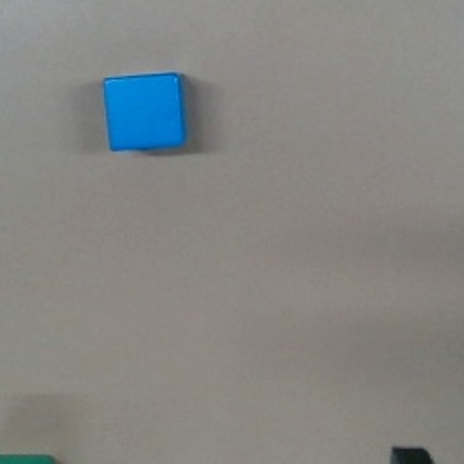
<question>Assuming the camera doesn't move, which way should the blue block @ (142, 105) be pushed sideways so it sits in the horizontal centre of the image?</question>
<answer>right</answer>
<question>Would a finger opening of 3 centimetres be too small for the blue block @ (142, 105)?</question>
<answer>yes</answer>
